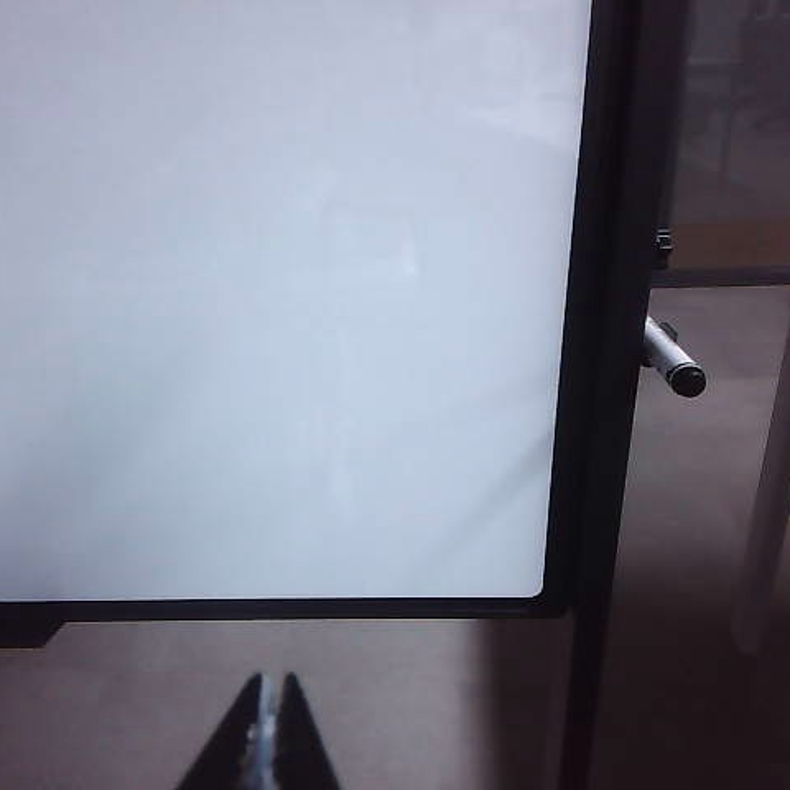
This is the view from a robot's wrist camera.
Operator: is the gripper right of the whiteboard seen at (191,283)
Robot: Yes
Operator: How deep is the whiteboard relative to the fingertips, in the gripper's pointing direction?
Robot: Roughly 297 millimetres ahead of the tips.
